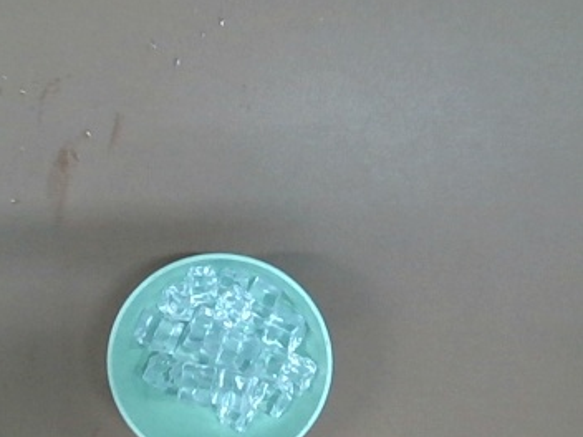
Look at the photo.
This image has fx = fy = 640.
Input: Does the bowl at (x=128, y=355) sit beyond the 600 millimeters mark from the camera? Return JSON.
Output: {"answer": false}
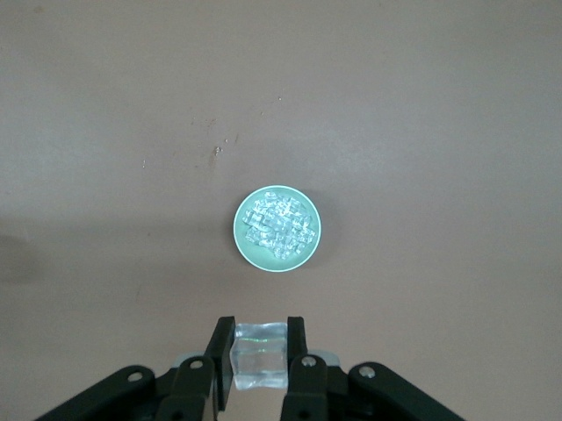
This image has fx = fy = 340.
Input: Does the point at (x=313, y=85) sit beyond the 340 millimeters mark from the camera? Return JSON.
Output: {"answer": true}
